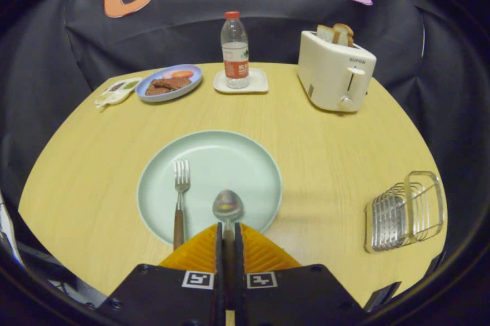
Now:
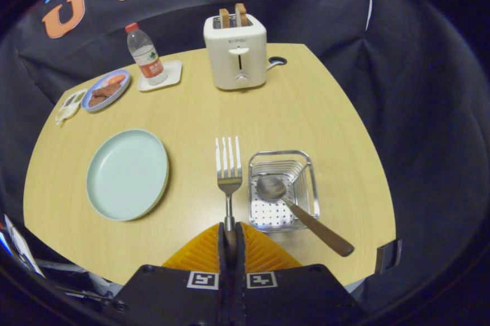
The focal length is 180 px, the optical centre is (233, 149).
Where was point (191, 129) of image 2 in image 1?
[295, 145]
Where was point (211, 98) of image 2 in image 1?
[308, 115]
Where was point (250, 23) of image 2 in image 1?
[355, 46]
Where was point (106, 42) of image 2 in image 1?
[170, 35]
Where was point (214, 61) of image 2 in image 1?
[321, 76]
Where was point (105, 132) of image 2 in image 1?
[168, 129]
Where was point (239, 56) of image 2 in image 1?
[351, 77]
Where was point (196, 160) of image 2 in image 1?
[307, 182]
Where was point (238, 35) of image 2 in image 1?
[355, 55]
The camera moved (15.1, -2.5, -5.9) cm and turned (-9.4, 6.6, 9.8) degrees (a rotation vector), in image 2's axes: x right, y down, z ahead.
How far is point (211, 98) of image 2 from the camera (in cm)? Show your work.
Match in image 1: (308, 115)
Lens distortion: too large to triangulate
Depth by eye ≈ 39.8 cm
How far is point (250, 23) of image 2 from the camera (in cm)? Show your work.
Match in image 1: (355, 46)
Lens distortion: too large to triangulate
Depth by eye ≈ 29.6 cm
